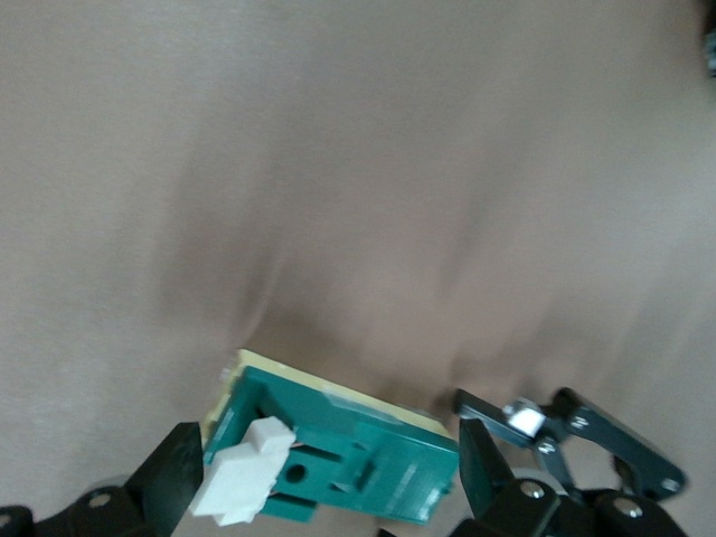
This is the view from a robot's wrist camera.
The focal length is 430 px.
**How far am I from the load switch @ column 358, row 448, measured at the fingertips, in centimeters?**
Distance is 3.1cm.

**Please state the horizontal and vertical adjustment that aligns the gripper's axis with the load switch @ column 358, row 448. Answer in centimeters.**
Go 1.0cm to the right and 2.0cm down.

